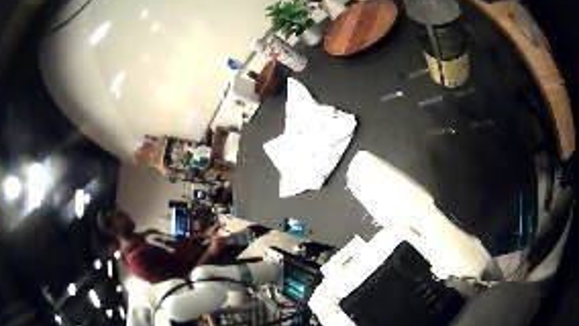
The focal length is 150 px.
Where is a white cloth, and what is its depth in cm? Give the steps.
Pixel: (306, 153)
Edge pixels: (287, 196), (321, 105)
Size in the image = sqrt((321 - 287)**2 + (196 - 105)**2) = 97 px
Physical size ~ 27.3 cm
Depth = focal length * physical size / size in the image = 150 * 27.3 / 97 = 42.2 cm
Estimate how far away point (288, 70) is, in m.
0.67
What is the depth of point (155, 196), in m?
3.64
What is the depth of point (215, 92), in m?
1.15
